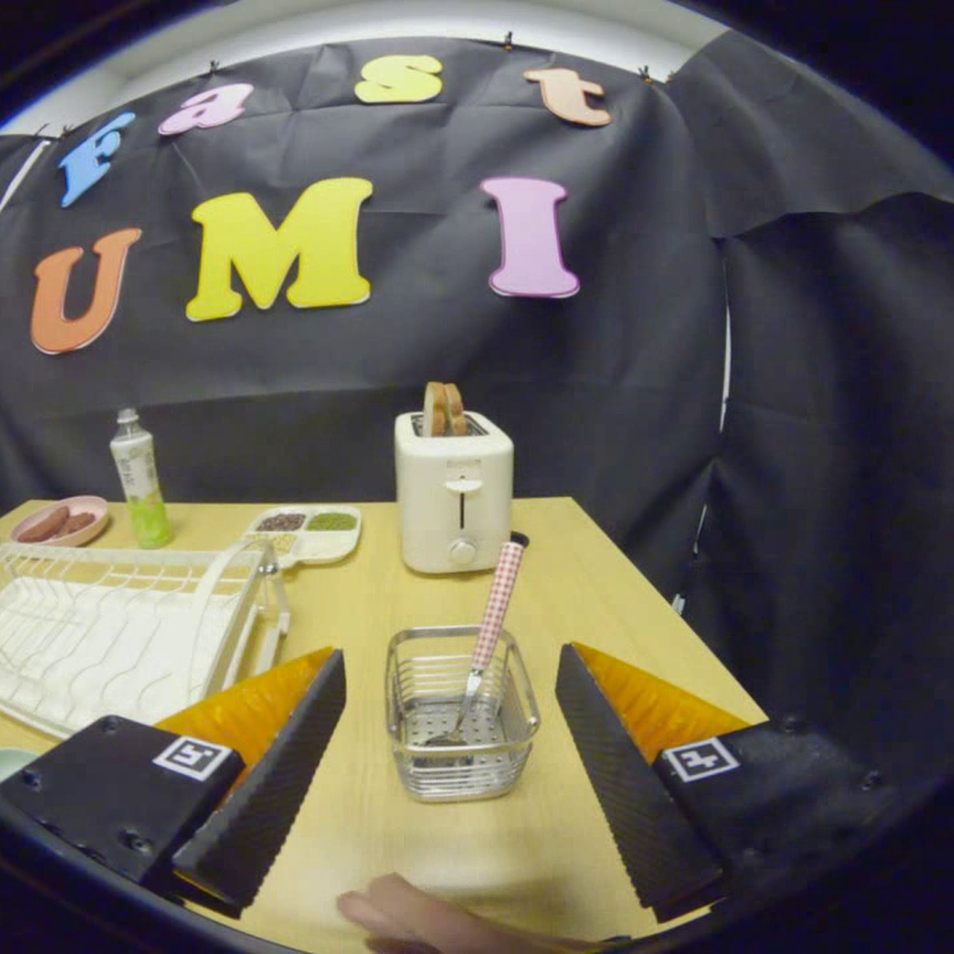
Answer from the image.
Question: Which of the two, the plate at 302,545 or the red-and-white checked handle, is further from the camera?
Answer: the plate

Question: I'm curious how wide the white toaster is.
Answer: 0.119 m

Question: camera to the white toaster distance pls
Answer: 0.421 m

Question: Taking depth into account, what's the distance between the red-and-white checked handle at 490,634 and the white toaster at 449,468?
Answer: 0.219 m

